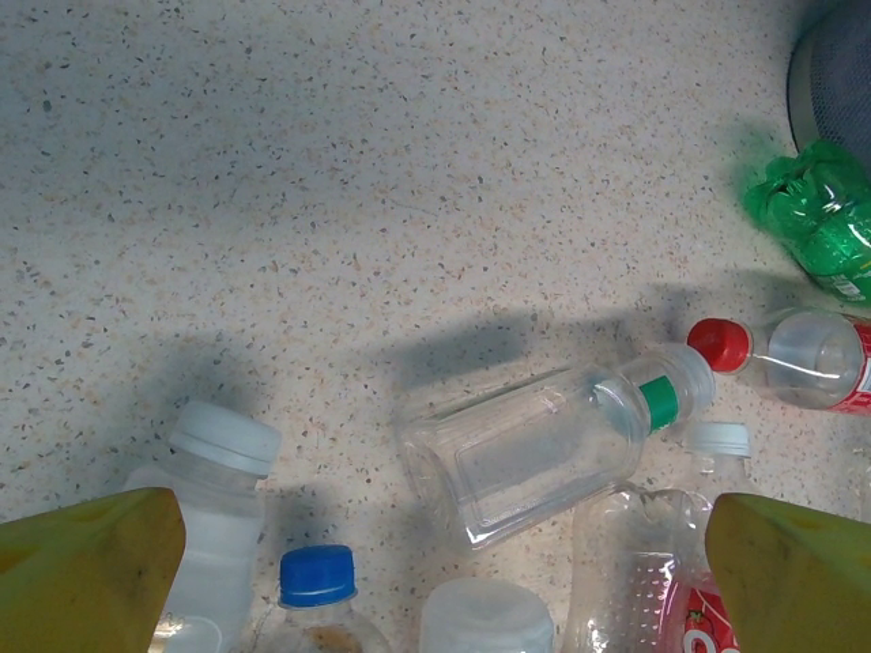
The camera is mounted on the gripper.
Input: Would the hand remain short of the blue-capped bottle at pixel [316, 585] following a 4.8 inches forward move along its axis? Write 1 for yes and 0 for no.
Output: 0
Input: Estimate the left/right move needed to align the gripper with the blue-capped bottle at pixel [316, 585].
Output: Left 2.0 inches.
Input: Is the green bottle at pixel [811, 203] positioned less than 29 inches from the arm's fingertips? Write 1 for yes and 0 for no.
Output: 1
Input: Determine, in the wrist camera frame, whether the TCP must shift up or down to point straight at the blue-capped bottle at pixel [316, 585].
Output: Down.
